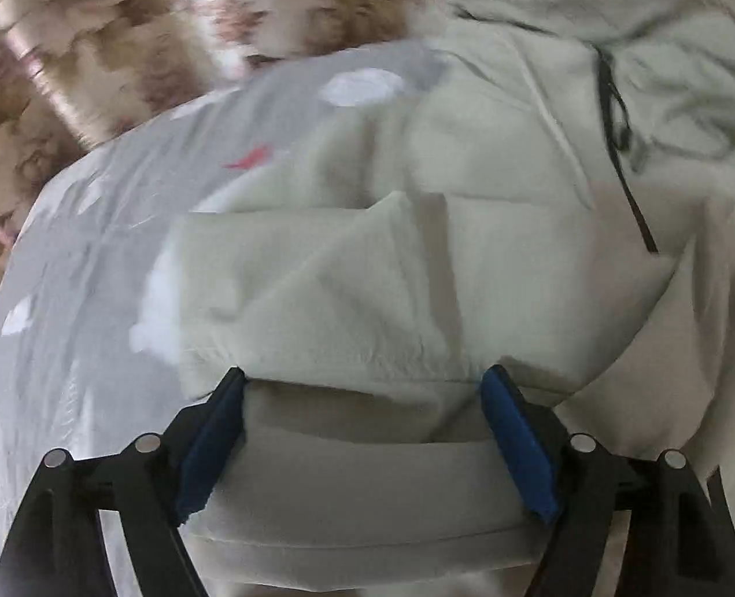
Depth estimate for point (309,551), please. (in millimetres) That's 75 millimetres.
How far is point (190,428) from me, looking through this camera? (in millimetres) It's roughly 80 millimetres from the lens.
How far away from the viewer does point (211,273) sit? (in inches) Approximately 5.0 inches.
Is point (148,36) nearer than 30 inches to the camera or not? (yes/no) yes
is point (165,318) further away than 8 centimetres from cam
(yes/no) yes
